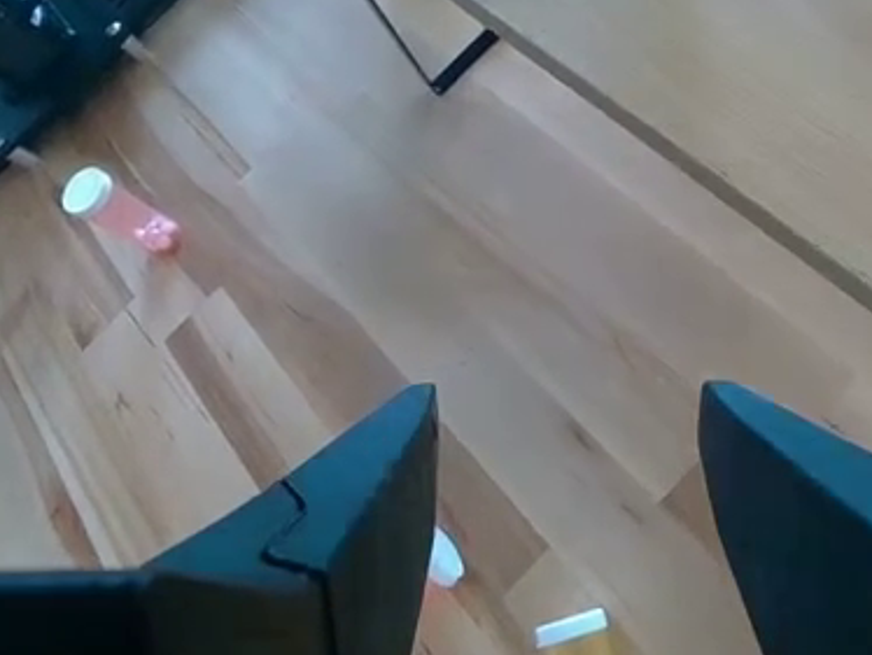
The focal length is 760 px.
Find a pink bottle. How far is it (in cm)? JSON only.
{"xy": [99, 201], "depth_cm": 38.7}
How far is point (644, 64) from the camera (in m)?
0.201
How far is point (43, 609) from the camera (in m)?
0.034
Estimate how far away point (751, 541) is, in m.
0.088
